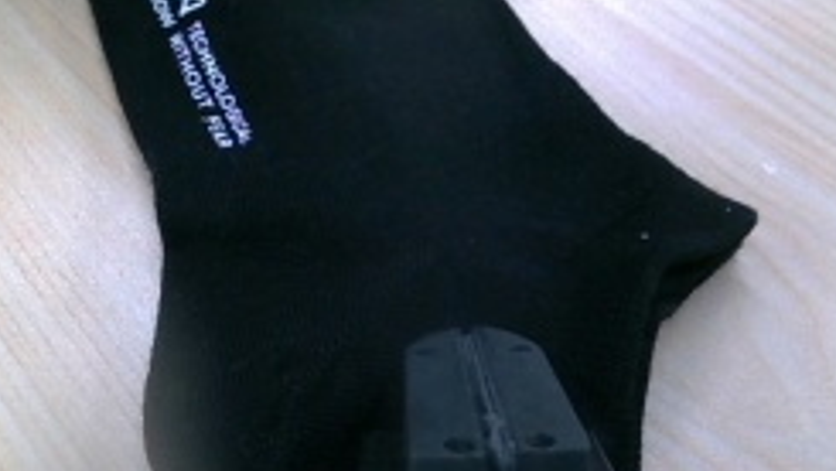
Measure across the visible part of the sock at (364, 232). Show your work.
Actual size: about 9.5 cm
Edges: (164, 259), (708, 187)
Apparent size = sqrt((708 - 164)^2 + (259 - 187)^2) = 549 px
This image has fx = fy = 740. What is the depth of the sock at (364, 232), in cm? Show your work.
Depth = focal length * actual size / apparent size = 740 * 9.5 / 549 = 12.8 cm
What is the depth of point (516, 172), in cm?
13.3
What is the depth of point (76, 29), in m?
0.162
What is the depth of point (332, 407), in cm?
10.3
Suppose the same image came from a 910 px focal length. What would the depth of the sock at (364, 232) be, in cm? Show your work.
Depth = focal length * actual size / apparent size = 910 * 9.5 / 549 = 15.7 cm
